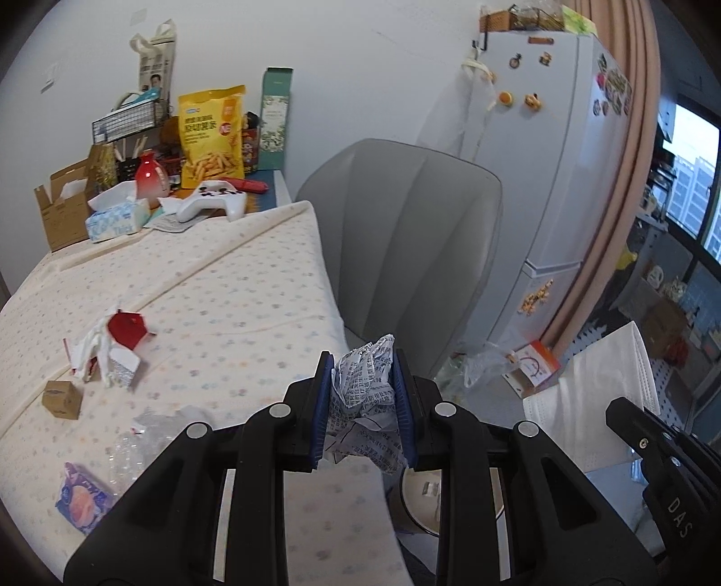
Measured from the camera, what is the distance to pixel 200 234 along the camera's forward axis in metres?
0.438

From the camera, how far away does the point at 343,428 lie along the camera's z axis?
10.9 cm

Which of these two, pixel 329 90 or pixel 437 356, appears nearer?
pixel 437 356

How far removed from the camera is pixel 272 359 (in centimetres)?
25.7

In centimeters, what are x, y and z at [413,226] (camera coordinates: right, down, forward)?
(10.9, -12.5, 54.5)

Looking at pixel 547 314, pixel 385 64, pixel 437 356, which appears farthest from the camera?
pixel 547 314

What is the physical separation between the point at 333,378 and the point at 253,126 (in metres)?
0.860

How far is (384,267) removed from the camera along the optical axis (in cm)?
61.1

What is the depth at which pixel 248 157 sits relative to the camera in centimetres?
74.0

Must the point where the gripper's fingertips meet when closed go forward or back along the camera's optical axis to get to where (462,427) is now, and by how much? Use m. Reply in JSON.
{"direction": "back", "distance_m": 0.061}

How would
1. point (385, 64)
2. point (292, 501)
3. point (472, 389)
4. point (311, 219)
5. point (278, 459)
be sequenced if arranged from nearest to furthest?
point (278, 459), point (292, 501), point (311, 219), point (385, 64), point (472, 389)

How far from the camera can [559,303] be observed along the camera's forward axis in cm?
108.8

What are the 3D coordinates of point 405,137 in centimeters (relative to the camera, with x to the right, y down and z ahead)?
(17.9, -60.1, 97.5)

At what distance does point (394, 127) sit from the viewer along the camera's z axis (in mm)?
937

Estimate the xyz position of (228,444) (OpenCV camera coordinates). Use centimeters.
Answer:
(-3.9, 4.6, 6.6)

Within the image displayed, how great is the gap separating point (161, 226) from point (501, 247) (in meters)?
1.057

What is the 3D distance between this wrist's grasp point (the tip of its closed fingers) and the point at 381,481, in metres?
0.127

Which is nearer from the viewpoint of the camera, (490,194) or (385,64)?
(490,194)

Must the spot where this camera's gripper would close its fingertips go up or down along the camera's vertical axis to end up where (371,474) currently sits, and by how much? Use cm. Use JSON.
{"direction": "down", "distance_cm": 10.8}

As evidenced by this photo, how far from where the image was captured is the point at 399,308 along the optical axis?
0.587m

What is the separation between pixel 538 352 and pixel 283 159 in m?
1.395

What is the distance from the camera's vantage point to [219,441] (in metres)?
0.067

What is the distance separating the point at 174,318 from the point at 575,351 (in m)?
1.918

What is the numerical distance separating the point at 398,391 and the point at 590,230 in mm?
1237

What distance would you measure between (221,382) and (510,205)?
998 mm

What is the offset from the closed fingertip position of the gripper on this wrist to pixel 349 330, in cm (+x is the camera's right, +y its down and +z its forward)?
(-2.6, 7.3, 58.6)
